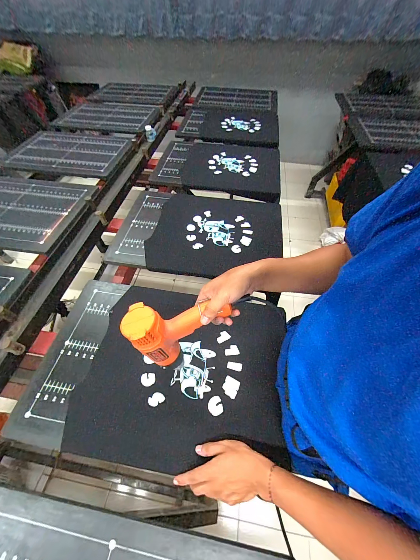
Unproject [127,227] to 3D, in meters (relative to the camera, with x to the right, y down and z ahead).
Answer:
(-0.312, -0.199, 0.808)

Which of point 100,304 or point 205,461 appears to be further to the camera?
point 100,304

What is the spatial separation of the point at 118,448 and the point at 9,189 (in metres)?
1.153

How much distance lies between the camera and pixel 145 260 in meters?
0.716

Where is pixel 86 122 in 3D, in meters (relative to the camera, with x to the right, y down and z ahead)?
(-0.803, -1.023, 1.386)

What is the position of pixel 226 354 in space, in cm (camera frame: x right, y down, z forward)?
(4.3, 18.8, 54.2)

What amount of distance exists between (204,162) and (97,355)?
102.1 centimetres

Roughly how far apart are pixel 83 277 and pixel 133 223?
4.089 ft

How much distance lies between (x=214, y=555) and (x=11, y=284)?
82.4 cm

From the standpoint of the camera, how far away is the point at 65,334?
57.3 centimetres

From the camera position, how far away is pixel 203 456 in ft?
1.357

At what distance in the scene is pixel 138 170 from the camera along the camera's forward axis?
3.628 ft

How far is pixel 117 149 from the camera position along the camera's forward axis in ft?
3.874

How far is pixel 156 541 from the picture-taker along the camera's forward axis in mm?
359

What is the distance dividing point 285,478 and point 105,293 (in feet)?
1.957

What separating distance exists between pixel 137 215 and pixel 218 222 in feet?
1.078

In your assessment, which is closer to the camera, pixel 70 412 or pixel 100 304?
pixel 70 412

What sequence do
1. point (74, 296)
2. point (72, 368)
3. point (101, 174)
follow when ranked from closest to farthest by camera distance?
point (72, 368) → point (101, 174) → point (74, 296)

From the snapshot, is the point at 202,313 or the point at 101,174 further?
the point at 101,174

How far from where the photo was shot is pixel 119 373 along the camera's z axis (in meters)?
0.518

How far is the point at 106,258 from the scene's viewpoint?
0.724 m

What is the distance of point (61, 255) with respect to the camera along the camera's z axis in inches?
28.85

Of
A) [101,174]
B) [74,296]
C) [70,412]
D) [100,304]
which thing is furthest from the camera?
[74,296]
